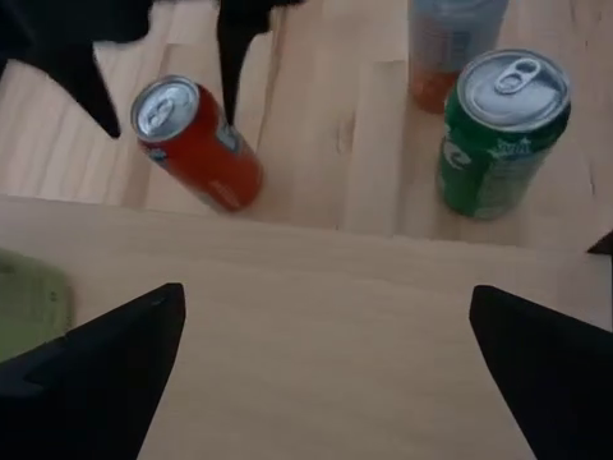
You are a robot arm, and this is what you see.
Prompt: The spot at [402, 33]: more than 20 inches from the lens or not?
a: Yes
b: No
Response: b

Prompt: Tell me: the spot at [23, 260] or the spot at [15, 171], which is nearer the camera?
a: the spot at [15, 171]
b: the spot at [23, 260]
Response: b

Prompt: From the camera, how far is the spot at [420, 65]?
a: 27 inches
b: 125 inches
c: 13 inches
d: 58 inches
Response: c

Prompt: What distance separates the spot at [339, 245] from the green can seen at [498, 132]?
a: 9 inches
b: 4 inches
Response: b

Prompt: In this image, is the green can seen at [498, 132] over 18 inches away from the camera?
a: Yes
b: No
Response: b

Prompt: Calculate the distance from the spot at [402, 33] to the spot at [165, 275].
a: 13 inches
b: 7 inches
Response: a

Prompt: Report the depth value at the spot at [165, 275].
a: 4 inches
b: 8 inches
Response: b

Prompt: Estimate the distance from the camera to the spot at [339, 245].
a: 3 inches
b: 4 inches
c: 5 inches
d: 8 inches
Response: d

